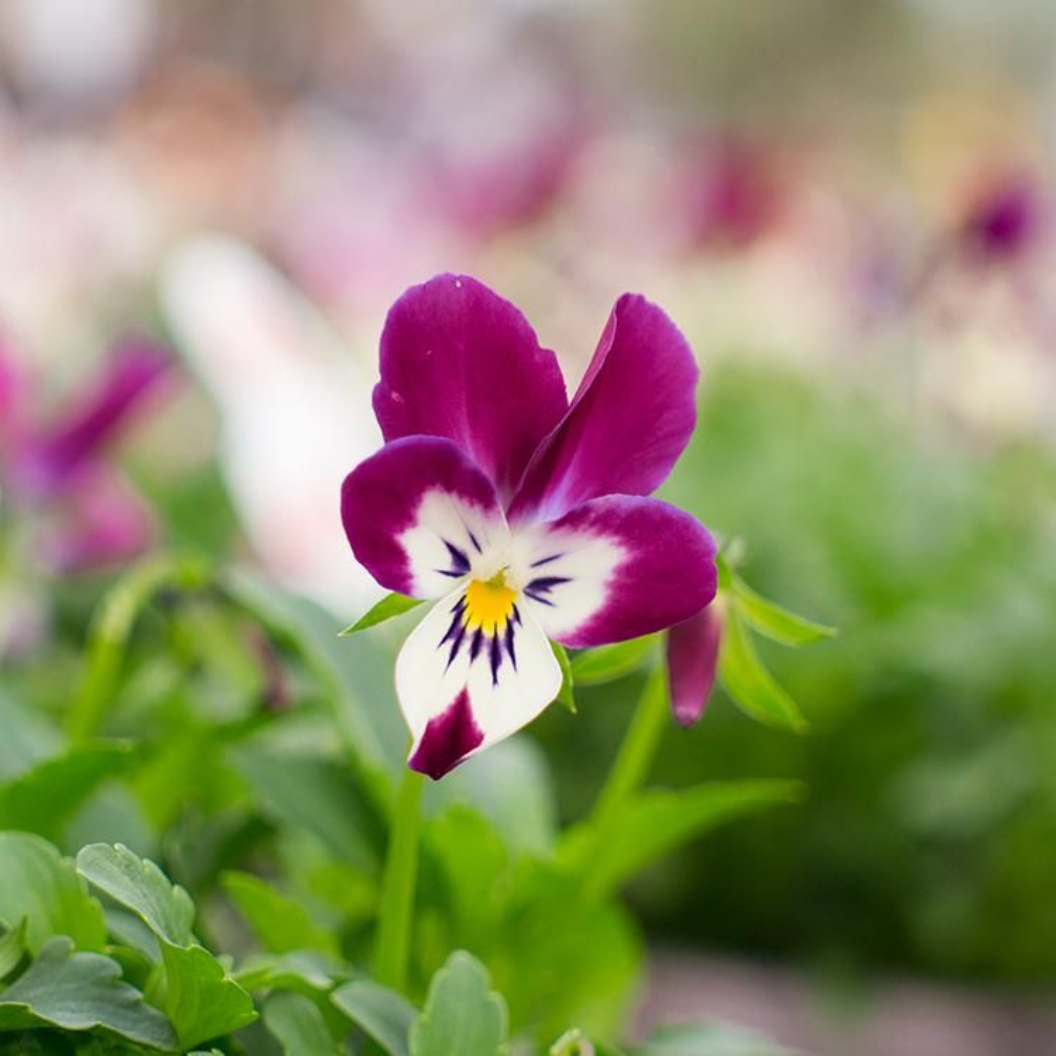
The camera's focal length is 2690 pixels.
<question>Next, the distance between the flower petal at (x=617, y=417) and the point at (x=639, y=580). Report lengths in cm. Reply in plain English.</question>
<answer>Close to 1.4 cm.</answer>
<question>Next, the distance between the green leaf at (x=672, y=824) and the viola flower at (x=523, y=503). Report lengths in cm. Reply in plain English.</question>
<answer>Close to 6.4 cm.</answer>
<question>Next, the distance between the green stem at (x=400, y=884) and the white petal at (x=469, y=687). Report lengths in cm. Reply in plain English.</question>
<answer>Close to 3.4 cm.</answer>
